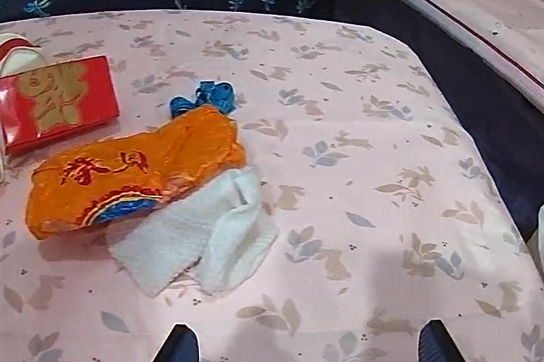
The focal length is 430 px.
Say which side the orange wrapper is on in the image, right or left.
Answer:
left
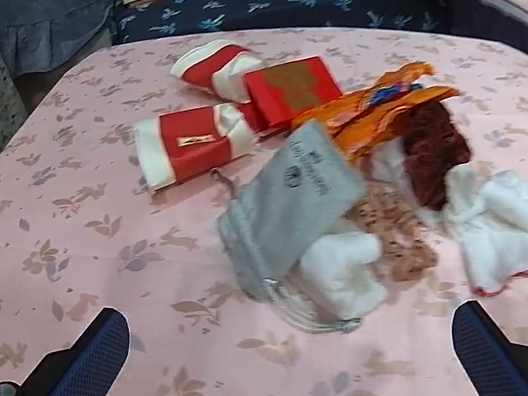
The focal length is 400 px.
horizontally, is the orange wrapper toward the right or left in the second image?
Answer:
right
